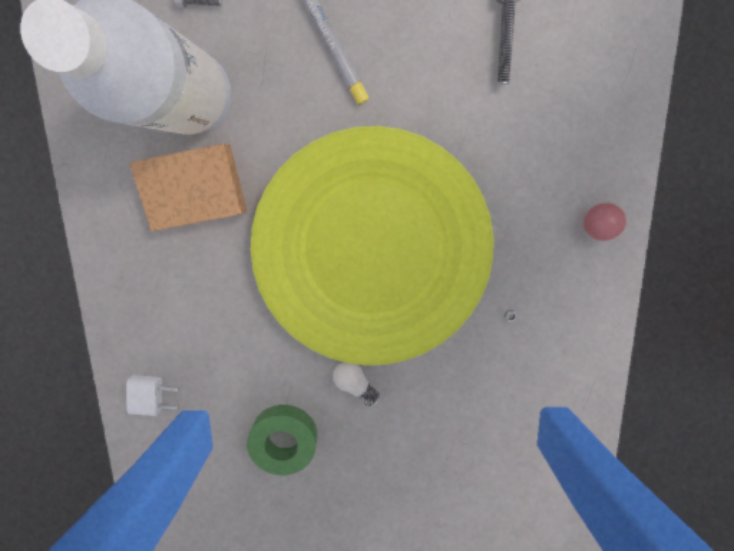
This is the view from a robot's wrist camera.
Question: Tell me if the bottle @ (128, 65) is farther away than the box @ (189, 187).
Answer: No.

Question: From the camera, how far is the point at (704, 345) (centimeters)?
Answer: Roughly 123.1 cm from the viewpoint.

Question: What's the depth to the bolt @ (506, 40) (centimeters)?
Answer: It's about 32.4 cm away.

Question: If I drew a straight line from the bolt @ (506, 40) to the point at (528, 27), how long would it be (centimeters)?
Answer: Estimated: 2.7 cm.

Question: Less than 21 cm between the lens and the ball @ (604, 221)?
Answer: No.

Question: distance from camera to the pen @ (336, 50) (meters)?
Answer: Roughly 0.327 m.

